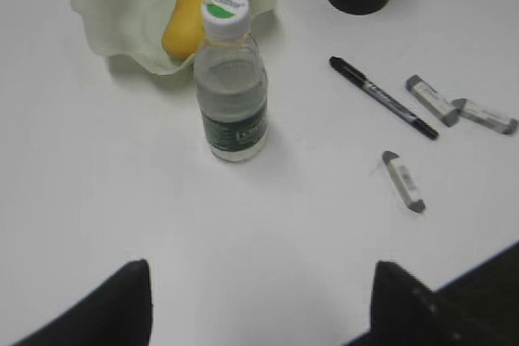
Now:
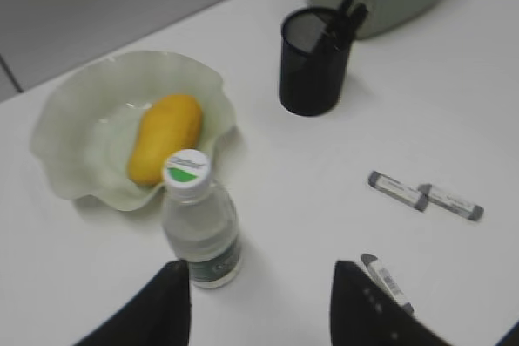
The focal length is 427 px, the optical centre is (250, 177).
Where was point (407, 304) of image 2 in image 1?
[420, 201]
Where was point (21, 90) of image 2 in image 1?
out of view
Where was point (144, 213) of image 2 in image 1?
[175, 87]
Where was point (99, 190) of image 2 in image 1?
[133, 55]
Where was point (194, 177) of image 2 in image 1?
[232, 15]
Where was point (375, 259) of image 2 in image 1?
[397, 157]
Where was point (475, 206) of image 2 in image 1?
[512, 120]
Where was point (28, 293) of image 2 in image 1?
[58, 142]
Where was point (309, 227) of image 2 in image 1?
[336, 121]
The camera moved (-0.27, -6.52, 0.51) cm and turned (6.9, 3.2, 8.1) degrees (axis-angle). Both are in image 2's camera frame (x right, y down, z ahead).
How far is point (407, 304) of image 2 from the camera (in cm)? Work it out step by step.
Match in image 1: (420, 201)
Lens distortion: small
With the camera's turn undone = (420, 201) rotated by (-6.9, -3.2, -8.1) degrees = (400, 230)
Parallax in y = 230 - 304 = -74 px
Pixels from centre = 230 - 177 = 53 px
Depth = (focal length × move down - pixels from centre × move ahead) / parallax = (427 × (-6.52) - 53 × 0.51) / (-74) = (-2784.04 - 27.03) / (-74) = -2811.07 / (-74) = 38.0 cm
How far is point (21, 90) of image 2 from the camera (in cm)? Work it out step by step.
Match in image 1: out of view, so can't triangulate
Estimated depth ≈ 55.9 cm
